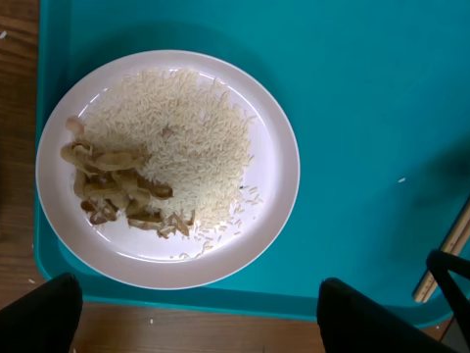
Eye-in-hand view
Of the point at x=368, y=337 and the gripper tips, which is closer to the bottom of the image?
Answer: the point at x=368, y=337
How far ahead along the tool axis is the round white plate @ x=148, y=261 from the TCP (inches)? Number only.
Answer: 5.5
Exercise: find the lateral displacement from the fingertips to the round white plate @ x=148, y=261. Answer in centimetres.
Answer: left: 4.4
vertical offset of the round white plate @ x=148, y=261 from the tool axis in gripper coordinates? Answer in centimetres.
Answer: down: 10.9
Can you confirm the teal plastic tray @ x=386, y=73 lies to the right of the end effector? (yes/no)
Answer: yes
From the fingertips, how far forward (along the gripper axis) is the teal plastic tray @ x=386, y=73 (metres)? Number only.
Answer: 0.166
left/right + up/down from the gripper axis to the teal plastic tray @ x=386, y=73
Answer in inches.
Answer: right: 5.3, up: 1.6
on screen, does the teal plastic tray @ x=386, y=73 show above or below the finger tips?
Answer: above
